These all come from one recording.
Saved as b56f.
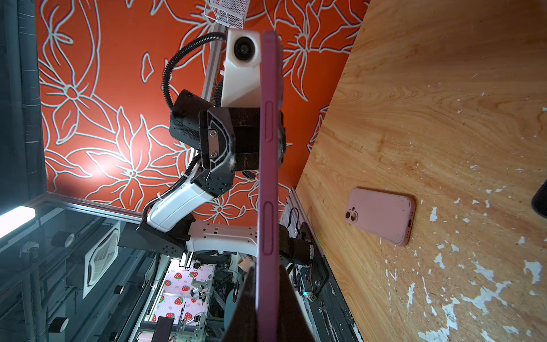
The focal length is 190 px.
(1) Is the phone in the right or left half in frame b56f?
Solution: Right.
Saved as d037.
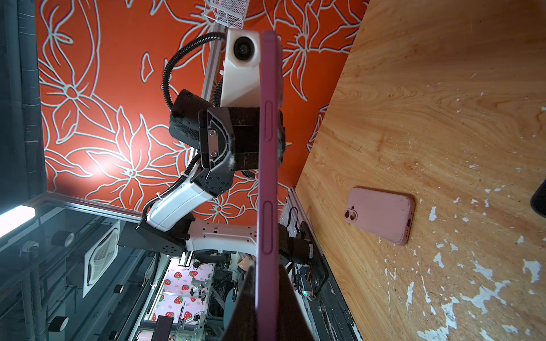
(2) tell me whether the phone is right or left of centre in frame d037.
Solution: Right.
